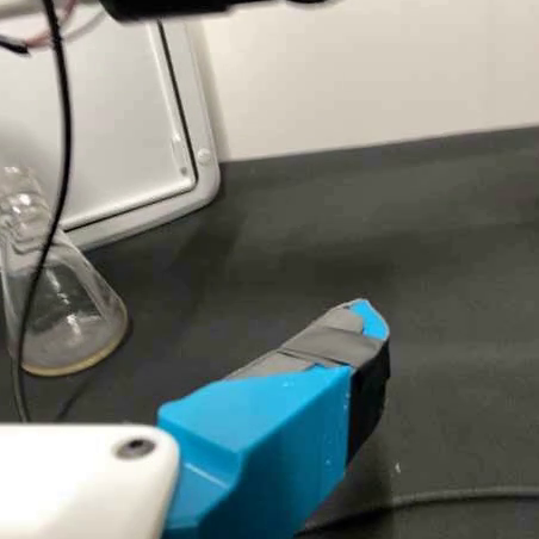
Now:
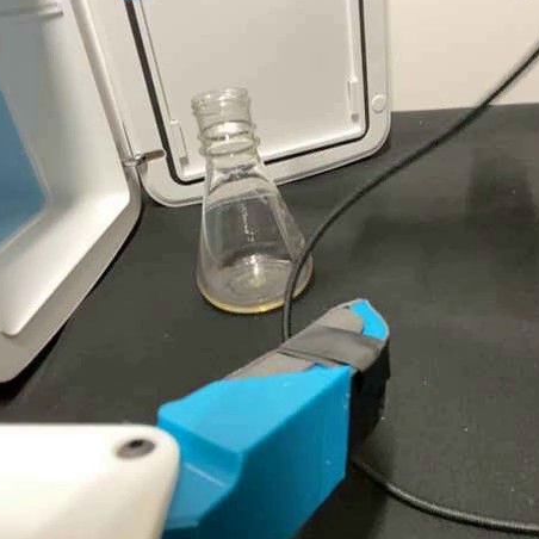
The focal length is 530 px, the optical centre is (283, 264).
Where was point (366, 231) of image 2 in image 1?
[190, 280]
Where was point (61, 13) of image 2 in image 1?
out of view
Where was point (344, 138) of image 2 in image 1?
[173, 192]
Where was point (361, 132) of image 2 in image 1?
[192, 185]
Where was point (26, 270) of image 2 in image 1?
out of view
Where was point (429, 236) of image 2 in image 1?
[244, 279]
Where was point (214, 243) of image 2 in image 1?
[21, 312]
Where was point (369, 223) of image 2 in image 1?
[193, 271]
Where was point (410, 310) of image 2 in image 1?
[217, 351]
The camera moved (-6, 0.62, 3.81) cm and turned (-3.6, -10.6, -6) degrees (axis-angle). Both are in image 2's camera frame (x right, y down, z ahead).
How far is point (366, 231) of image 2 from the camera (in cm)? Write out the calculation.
In image 1: (190, 280)
Lens distortion: small
Corrected for the turn = (190, 280) rotated by (3.6, 10.6, 6) degrees = (289, 242)
Shift in x = 289 − 366 = -77 px
Pixels from centre = 289 − 283 = 6 px
Depth = (focal length × move right − pixels from centre × move ahead) ÷ shift = (530 × (-6) − 6 × 3.81) ÷ (-77) = (-3180 − 22.86) ÷ (-77) = -3202.86 ÷ (-77) = 41.6 cm
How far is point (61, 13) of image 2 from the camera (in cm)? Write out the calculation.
In image 1: out of view, so can't triangulate
Depth ≈ 40.8 cm
